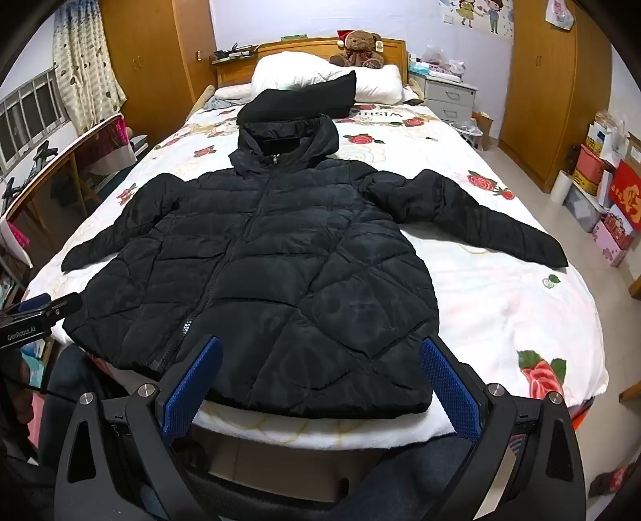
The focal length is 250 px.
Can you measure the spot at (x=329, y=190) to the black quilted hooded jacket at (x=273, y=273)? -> Straight line: 0.241 m.
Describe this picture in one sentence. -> A black puffer jacket is spread out on a bed with a floral white cover in a cluttered bedroom, with two gripper arms with blue pads in the foreground.
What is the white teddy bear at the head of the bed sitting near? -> The teddy bear is brown, not white; it's near the pillows.
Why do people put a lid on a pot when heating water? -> A lid keeps the heat in, so the water boils faster.
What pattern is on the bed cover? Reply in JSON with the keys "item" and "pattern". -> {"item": "bed cover", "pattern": "red flowers with green leaves on white"}
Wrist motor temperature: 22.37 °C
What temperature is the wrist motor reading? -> 22.37 °C
